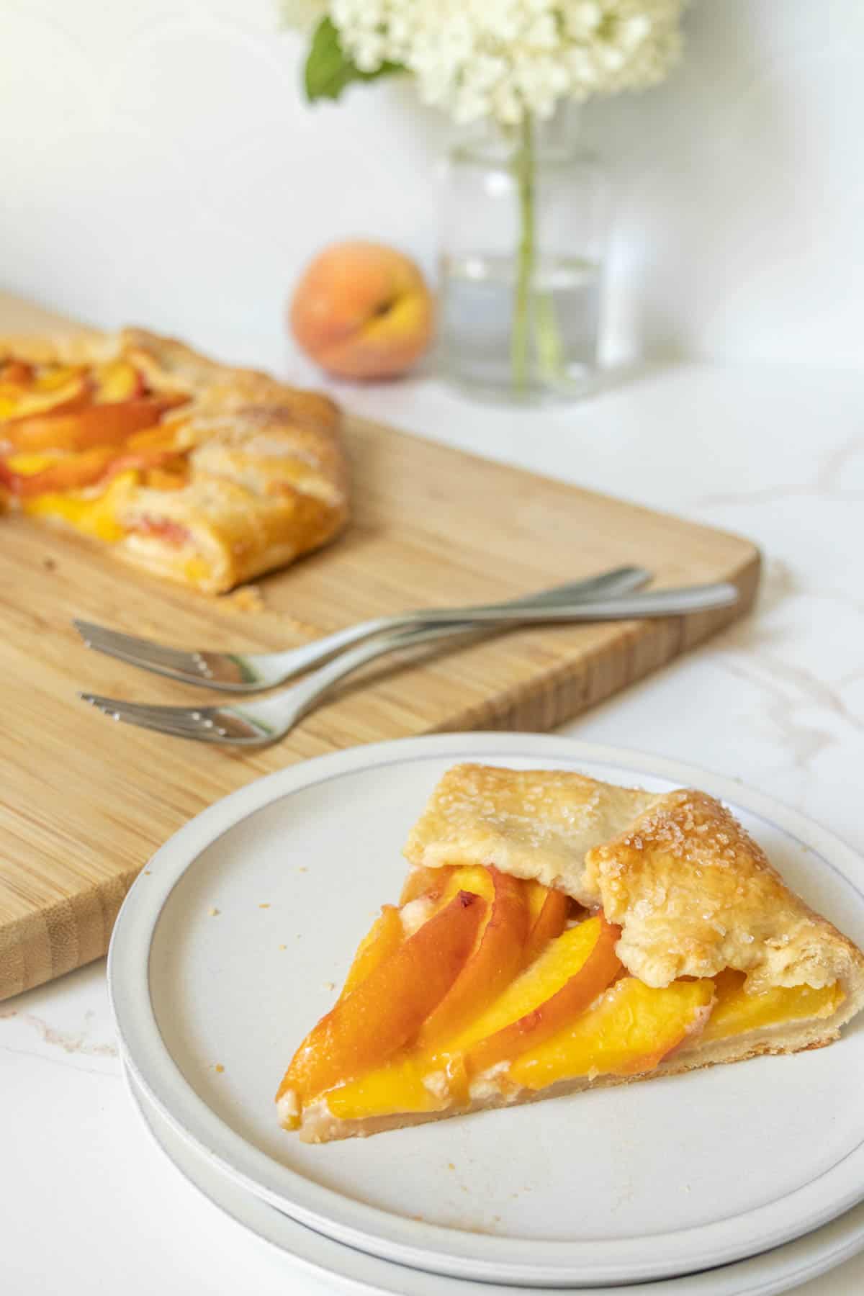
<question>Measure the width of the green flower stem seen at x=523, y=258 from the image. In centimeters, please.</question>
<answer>0.7 centimeters</answer>
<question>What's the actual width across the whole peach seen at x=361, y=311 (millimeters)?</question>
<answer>62 millimeters</answer>
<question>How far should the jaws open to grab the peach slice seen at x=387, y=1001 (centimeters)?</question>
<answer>1.8 centimeters</answer>
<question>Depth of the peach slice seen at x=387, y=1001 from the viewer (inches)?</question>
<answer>22.3 inches</answer>
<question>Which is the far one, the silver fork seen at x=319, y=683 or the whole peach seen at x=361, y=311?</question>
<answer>the whole peach</answer>
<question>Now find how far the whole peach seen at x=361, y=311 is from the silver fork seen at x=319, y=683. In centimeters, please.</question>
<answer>31.8 centimeters</answer>
